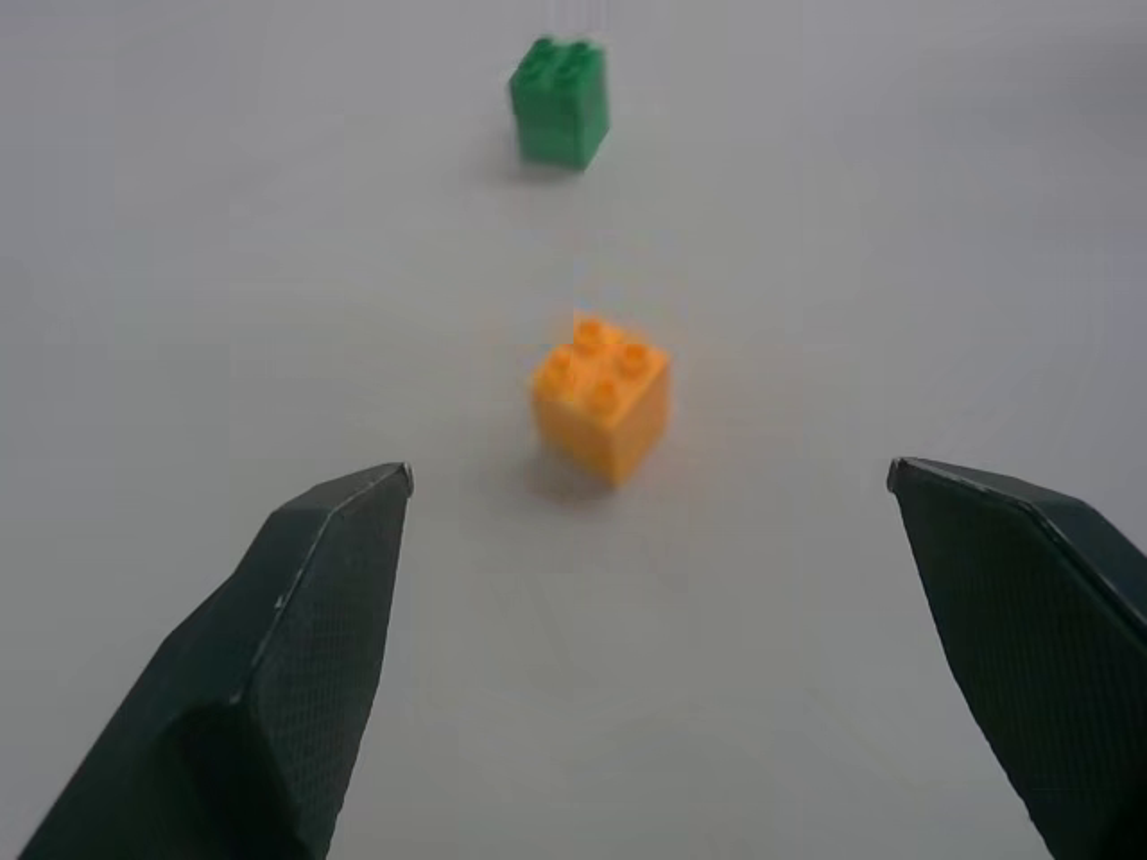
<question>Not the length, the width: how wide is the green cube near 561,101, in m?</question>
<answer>It's about 0.040 m across.</answer>
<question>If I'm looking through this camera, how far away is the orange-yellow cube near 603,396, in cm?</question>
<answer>18.8 cm or so.</answer>
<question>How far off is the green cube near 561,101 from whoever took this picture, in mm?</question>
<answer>About 267 mm from the camera.</answer>
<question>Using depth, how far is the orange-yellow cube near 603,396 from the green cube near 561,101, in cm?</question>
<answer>Roughly 14.1 cm.</answer>
